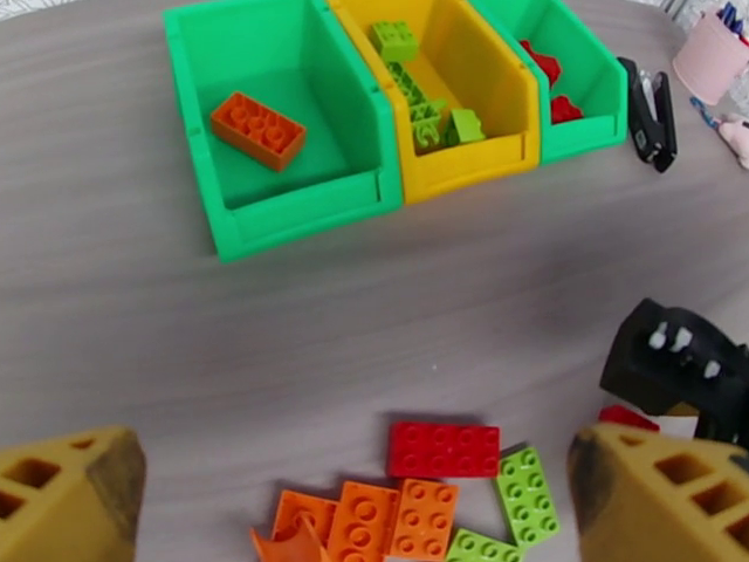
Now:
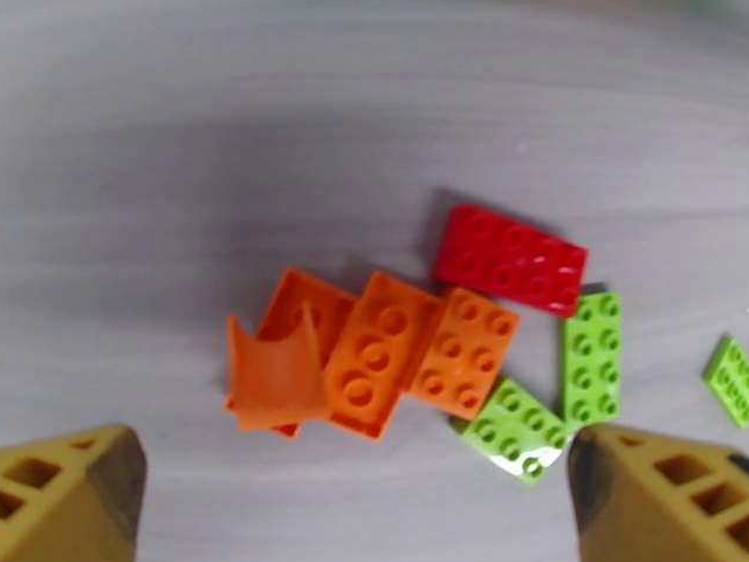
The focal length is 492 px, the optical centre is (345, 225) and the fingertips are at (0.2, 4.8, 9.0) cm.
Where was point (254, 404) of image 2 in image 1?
out of view
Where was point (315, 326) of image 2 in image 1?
[312, 524]
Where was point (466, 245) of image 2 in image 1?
[406, 449]
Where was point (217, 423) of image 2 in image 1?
out of view
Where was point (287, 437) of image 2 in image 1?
out of view
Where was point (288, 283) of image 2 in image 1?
[286, 502]
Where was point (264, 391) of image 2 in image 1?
out of view
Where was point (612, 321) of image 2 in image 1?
[533, 468]
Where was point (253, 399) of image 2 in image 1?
out of view
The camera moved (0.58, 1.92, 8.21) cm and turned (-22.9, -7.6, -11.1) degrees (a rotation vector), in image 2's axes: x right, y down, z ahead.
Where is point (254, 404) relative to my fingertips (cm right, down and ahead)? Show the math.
In image 1: out of view, so can't triangulate
Depth by eye ~ 15.3 cm
Right of the camera ~ -3.0 cm
Down from the camera ~ 6.0 cm
From the fingertips = (right, down, depth) - fingertips = (-3.0, 6.0, 15.3) - (0.2, 4.8, 9.0) = (-3.2, 1.2, 6.3) cm
If I closed now, would that point be between the fingertips? no
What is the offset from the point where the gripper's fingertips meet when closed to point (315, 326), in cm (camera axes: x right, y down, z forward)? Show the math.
In image 1: (312, 524)
Lens distortion: too large to triangulate
Depth by eye ~ 19.2 cm
Right of the camera = (x - centre x) * depth / focal length = (315 - 345) * 19.2 / 492 = -1.2 cm
Down from the camera = (y - centre y) * depth / focal length = (326 - 225) * 19.2 / 492 = 3.9 cm
From the fingertips = (right, down, depth) - fingertips = (-1.2, 3.9, 19.2) - (0.2, 4.8, 9.0) = (-1.4, -0.9, 10.2) cm
If I closed now, would that point be between the fingertips? no
